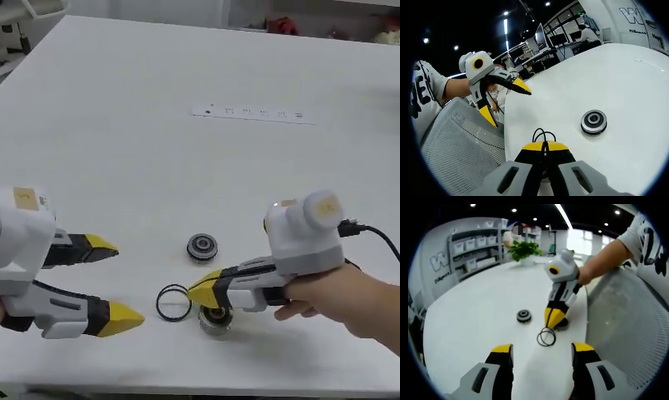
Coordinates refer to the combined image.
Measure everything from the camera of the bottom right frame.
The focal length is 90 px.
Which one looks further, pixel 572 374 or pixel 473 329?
pixel 473 329

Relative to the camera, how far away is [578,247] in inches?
133.75

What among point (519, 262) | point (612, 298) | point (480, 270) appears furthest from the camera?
point (480, 270)

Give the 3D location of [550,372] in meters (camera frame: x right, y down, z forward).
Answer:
(0.019, 0.131, 0.129)

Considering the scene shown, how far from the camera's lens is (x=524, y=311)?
24.4cm

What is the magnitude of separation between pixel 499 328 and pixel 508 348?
150mm

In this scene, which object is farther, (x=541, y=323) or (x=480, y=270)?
(x=480, y=270)

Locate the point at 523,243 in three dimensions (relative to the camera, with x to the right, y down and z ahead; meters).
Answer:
(-0.177, -0.614, 0.705)

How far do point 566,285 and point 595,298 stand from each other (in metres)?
0.192

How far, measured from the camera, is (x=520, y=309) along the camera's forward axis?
0.285 meters

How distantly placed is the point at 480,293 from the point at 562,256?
44.3 cm

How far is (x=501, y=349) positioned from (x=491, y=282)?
56.1 cm

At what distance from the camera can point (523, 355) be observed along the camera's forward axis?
15.9cm

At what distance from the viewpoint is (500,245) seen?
1.823m

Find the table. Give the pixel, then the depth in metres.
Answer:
[469,306], 0.298 metres

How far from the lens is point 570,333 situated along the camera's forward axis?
206mm

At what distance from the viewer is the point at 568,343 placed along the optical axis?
182 millimetres

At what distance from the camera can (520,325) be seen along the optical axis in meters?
0.229
